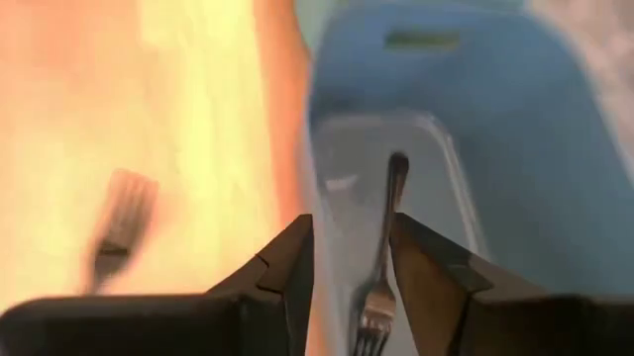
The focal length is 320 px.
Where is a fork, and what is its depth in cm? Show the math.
Pixel: (122, 227)
Edges: (109, 277), (137, 174)
Size in the image = sqrt((137 - 109)^2 + (277 - 174)^2) = 107 px
Real size ≈ 6.8 cm
Distance from the camera = focal length * real size / size in the image = 320 * 6.8 / 107 = 20.3 cm
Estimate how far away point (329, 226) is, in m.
0.246
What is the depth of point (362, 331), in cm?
23.0
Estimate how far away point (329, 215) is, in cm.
24.9
